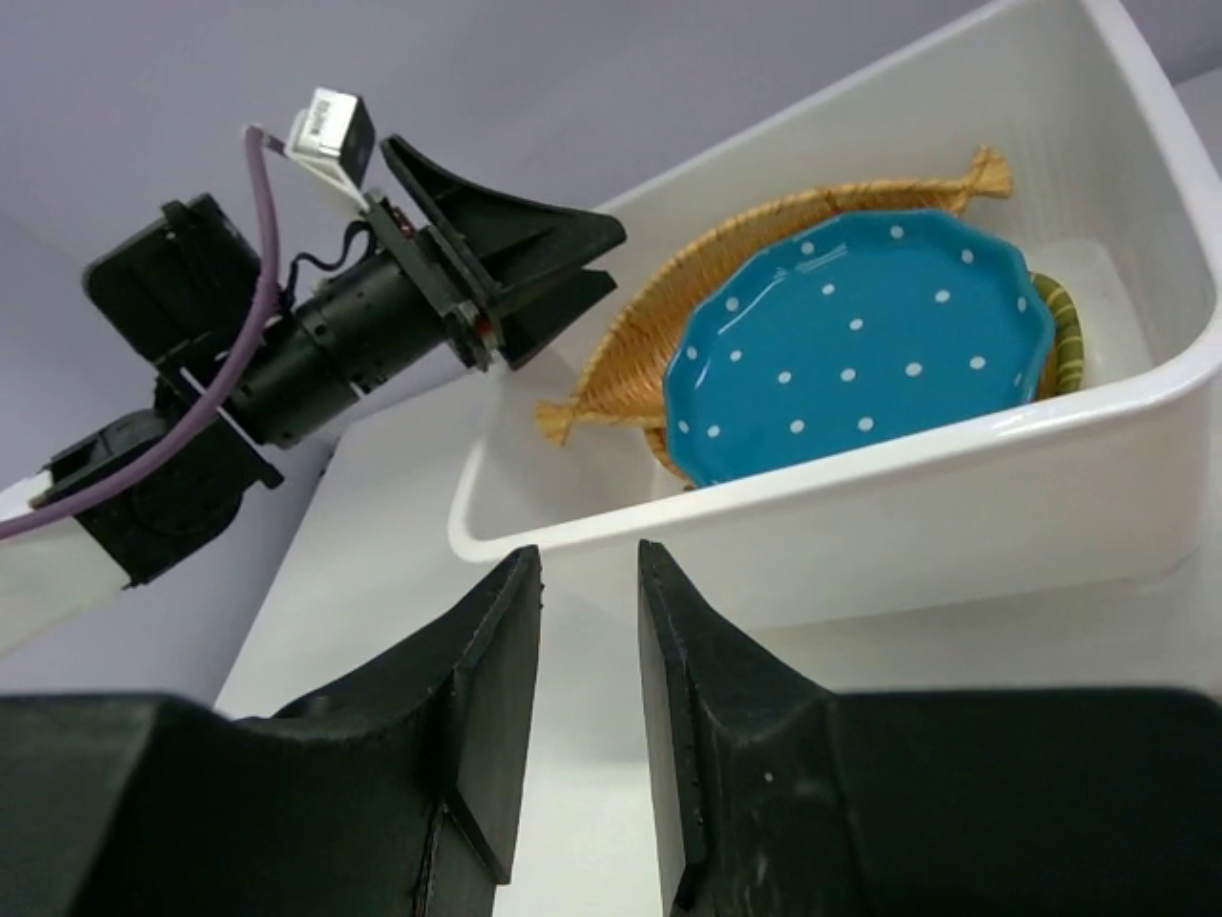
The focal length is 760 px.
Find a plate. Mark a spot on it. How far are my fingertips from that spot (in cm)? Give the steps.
Where the fingertips would meet: pixel (588, 561), depth ≈ 14.9 cm
Plate: pixel (881, 325), depth ≈ 39.6 cm
Forward = object depth − fingertip depth = 39.6 − 14.9 = 24.7 cm
Right of the fingertips ≈ 14.5 cm
Down from the fingertips ≈ -9.2 cm
Distance = √(forward² + right² + down²) = √(24.7² + 14.5² + (-9.2)²) = 30.1 cm
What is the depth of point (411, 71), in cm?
59.8
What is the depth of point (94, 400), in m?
0.832
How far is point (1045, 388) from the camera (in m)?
0.344
